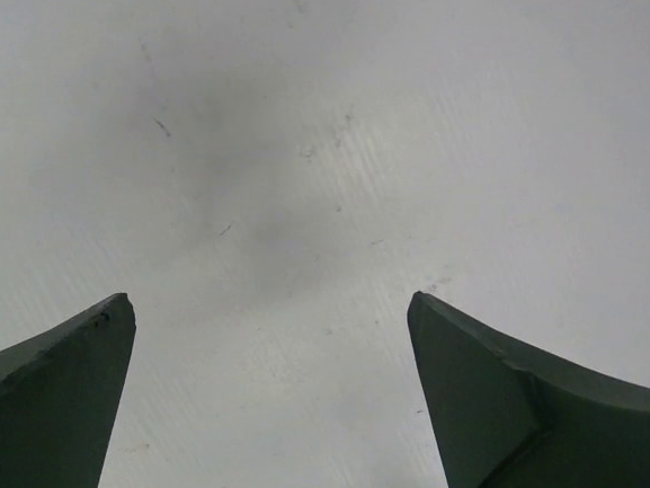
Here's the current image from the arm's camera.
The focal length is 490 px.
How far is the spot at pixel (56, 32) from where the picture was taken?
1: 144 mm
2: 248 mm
2

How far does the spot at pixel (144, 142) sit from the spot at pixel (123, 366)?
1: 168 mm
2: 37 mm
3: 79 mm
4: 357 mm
1

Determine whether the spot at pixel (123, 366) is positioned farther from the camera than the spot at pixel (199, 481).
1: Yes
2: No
2

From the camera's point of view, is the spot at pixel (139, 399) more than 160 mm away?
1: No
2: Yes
2

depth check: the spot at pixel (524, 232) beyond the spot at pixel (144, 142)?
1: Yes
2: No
1

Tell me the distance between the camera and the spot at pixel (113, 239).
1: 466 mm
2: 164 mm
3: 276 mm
3

